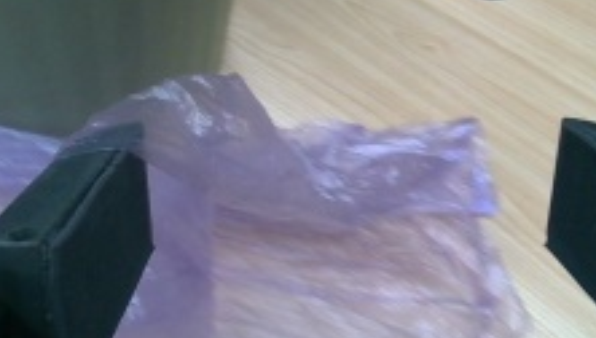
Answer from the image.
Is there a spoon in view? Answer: No, there is no spoon in view.
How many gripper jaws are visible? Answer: There are two gripper jaws visible.
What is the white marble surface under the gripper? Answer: It's light wood-grain, not white marble.
What depth does the camera see the bag at (296, 232) at? Use millimeters. Number only. Answer: 260
